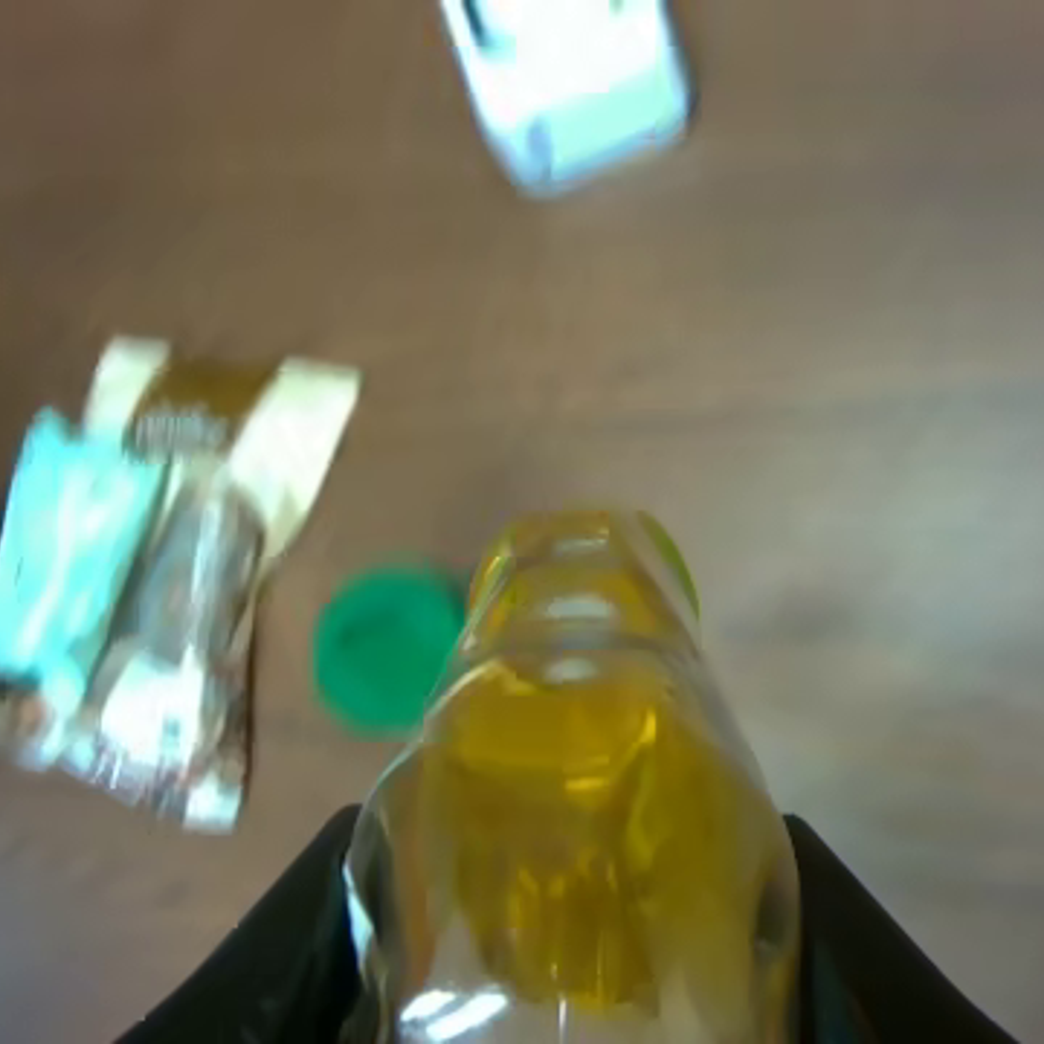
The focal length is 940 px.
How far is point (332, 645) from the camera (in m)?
0.363
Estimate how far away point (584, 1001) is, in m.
0.063
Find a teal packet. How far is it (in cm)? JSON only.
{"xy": [82, 488], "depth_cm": 45.8}
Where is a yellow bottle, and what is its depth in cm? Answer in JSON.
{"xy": [572, 865], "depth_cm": 6.8}
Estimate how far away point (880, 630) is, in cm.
38.3
